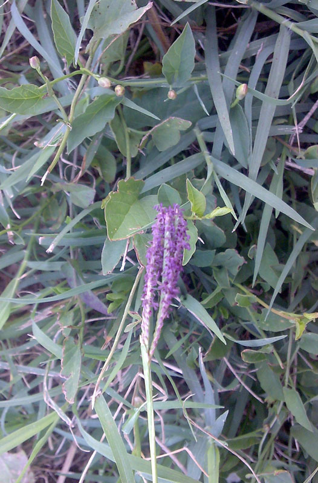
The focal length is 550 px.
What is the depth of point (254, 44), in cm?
21.9
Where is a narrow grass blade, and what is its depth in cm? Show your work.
Pixel: (216, 76)
Edge pixels: (207, 9), (233, 154)
Apparent size = √((233 − 207)² + (154 − 9)²) = 147 px
Actual size ≈ 5.7 cm
Depth = focal length × actual size / apparent size = 550 × 5.7 / 147 = 21.3 cm
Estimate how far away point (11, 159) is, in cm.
24.2
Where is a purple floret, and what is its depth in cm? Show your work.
Pixel: (162, 268)
Edge pixels: (149, 355), (173, 205)
Apparent size = √((173 − 149)² + (355 − 205)²) = 152 px
Actual size ≈ 4.8 cm
Depth = focal length × actual size / apparent size = 550 × 4.8 / 152 = 17.4 cm
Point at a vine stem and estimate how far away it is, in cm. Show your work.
Pixel: (117, 334)
Edge pixels: (92, 408), (142, 267)
Apparent size = √((142 − 92)² + (408 − 267)²) = 150 px
Actual size ≈ 5.4 cm
Depth = focal length × actual size / apparent size = 550 × 5.4 / 150 = 19.8 cm
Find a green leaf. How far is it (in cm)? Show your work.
Pixel: (71, 368)
Edge pixels: (70, 403), (71, 337)
Apparent size = √((71 − 70)² + (403 − 337)²) = 66 px
Actual size ≈ 2.6 cm
Depth = focal length × actual size / apparent size = 550 × 2.6 / 66 = 21.7 cm
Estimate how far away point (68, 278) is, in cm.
23.9
